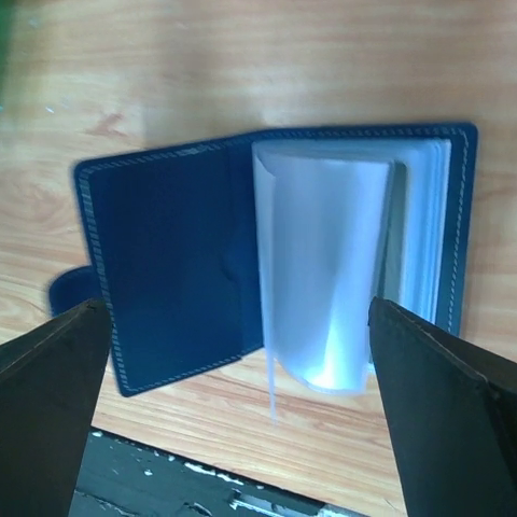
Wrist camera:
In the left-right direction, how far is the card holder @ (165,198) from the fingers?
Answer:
Around 0.9 inches to the left.
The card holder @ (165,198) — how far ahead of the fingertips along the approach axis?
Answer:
That'd be 1.9 inches.
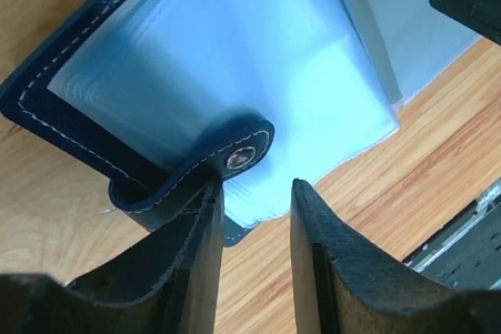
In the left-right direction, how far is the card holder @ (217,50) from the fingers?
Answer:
Around 0.4 inches to the left.
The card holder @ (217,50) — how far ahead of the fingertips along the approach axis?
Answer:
That'd be 0.4 inches.
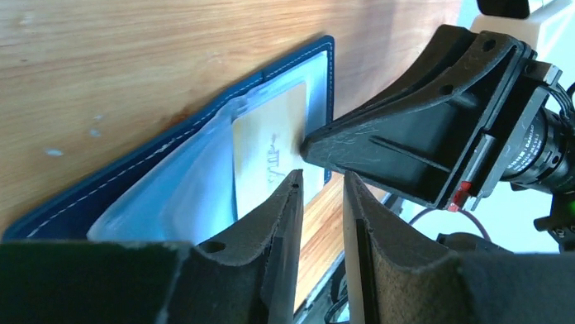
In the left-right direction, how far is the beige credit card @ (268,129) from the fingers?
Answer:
Around 1.0 inches to the left.
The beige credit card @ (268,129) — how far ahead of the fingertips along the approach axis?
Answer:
That'd be 1.0 inches.
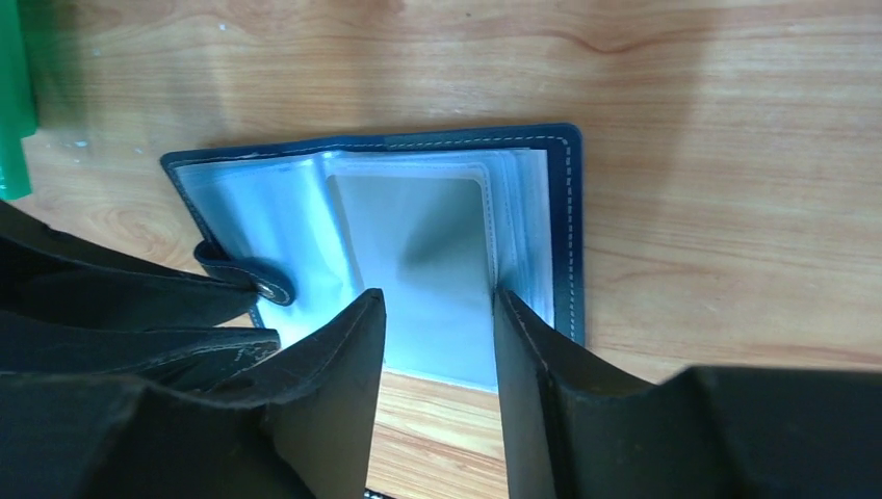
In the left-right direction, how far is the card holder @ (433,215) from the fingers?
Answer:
Around 0.2 inches to the right.
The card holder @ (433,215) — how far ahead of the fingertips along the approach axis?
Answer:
That'd be 0.8 inches.
